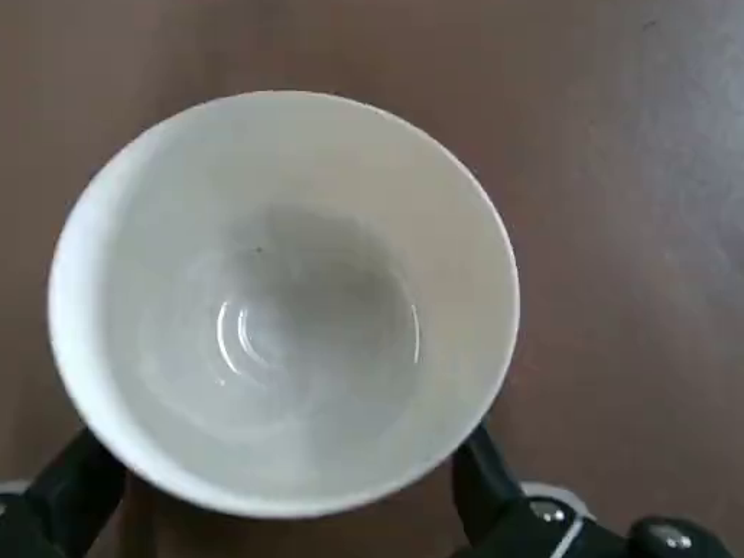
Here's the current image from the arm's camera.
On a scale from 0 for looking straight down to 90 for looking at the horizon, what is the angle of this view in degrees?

Approx. 26 deg

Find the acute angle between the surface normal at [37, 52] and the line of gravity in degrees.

Approx. 0 deg

